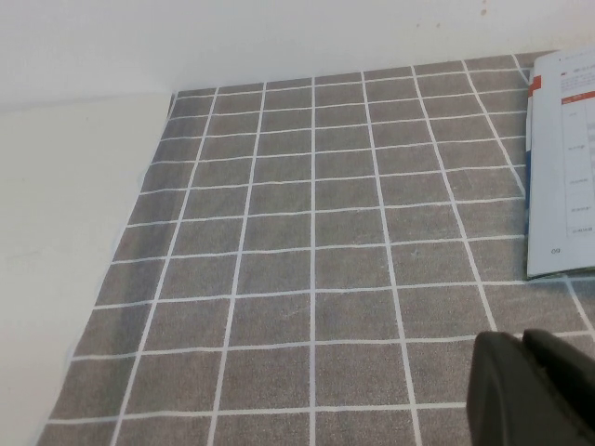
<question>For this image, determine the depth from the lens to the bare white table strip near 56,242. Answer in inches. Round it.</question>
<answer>17 in</answer>
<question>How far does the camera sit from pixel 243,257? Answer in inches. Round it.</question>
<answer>15 in</answer>
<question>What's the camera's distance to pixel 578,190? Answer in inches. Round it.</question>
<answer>15 in</answer>
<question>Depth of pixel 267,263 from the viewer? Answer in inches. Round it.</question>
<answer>15 in</answer>
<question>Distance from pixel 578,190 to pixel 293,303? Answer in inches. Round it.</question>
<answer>8 in</answer>
